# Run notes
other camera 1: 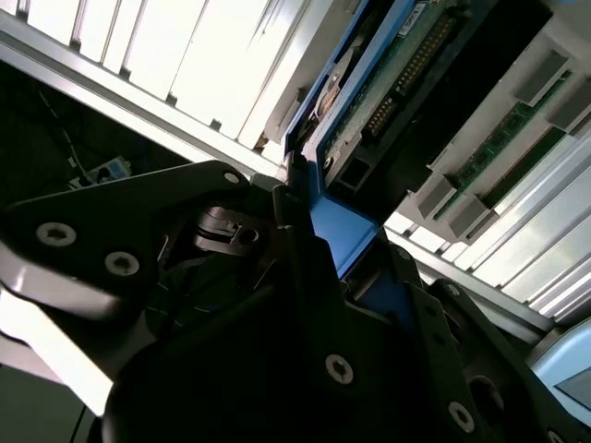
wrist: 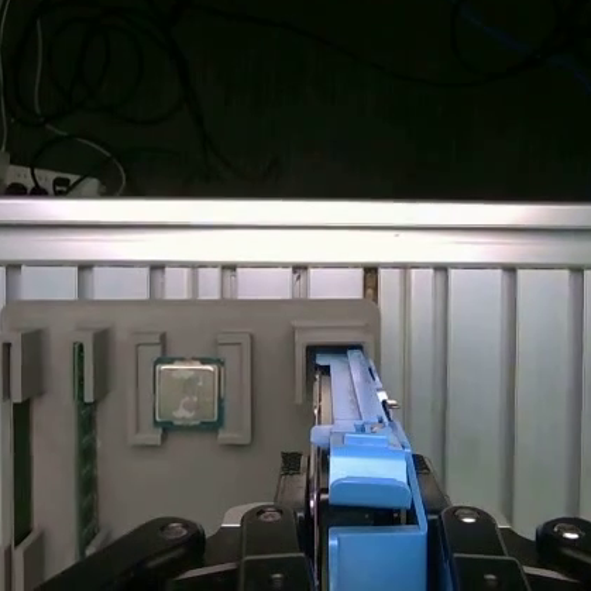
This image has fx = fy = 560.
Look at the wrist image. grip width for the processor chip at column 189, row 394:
0.035 m
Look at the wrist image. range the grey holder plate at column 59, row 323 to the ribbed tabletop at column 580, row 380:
0.294 m
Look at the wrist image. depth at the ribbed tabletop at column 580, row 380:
0.321 m
